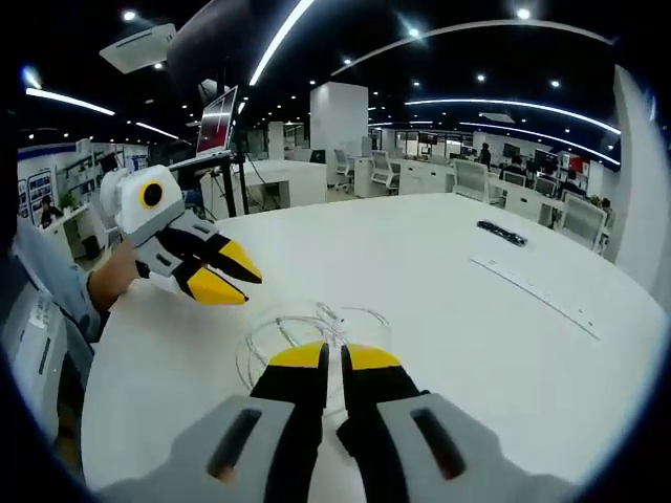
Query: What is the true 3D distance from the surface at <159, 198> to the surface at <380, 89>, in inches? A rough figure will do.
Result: 233
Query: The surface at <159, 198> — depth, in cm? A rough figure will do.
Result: 16
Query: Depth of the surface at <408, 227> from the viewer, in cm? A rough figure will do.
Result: 50
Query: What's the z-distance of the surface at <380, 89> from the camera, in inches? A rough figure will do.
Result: 173
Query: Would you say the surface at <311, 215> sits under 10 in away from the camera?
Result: No.
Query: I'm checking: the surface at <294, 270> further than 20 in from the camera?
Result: No.
